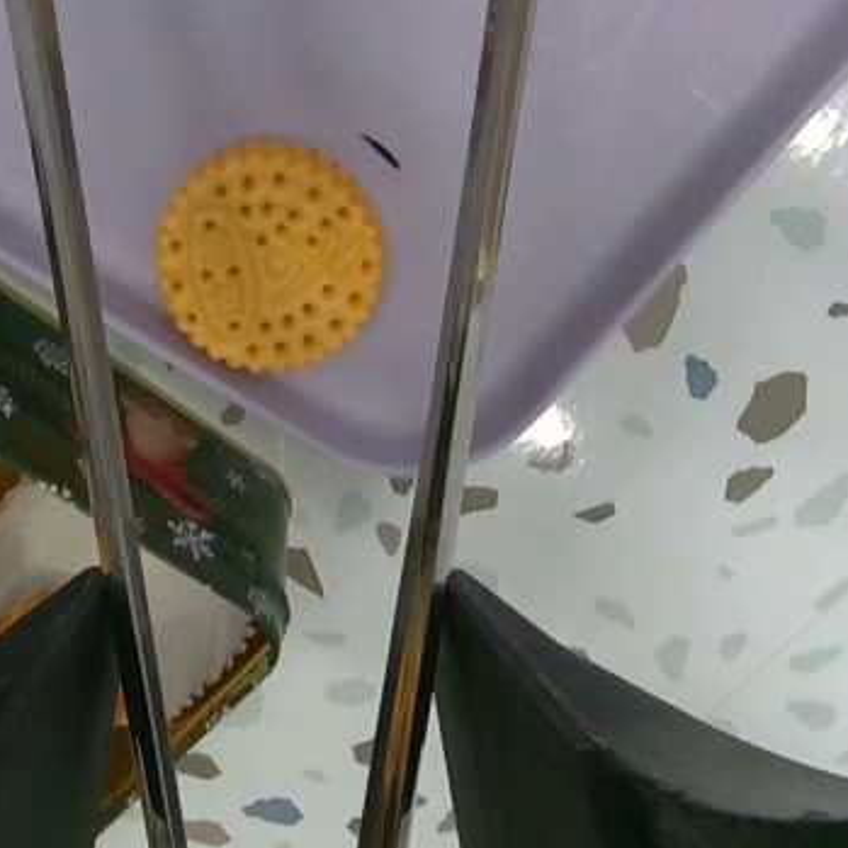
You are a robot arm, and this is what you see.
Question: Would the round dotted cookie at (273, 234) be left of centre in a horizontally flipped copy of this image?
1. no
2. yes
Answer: 1. no

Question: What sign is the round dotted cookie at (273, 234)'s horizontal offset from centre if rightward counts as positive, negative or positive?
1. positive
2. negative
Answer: 2. negative

